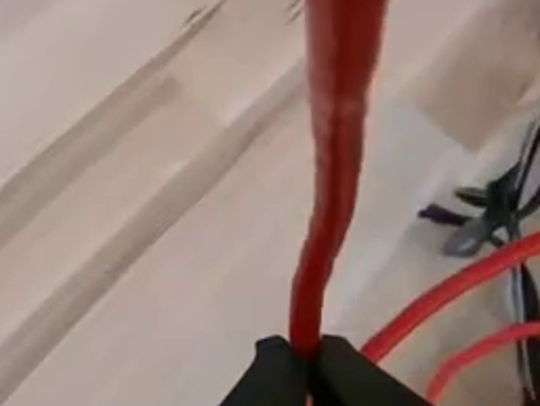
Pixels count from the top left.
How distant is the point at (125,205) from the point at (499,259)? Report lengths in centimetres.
15.0 centimetres.
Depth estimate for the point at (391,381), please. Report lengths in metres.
0.086 metres.
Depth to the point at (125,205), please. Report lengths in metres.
0.265 metres.
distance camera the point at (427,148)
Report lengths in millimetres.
311 millimetres.
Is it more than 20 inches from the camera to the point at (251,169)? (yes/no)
No.
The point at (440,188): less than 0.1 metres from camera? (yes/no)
No.
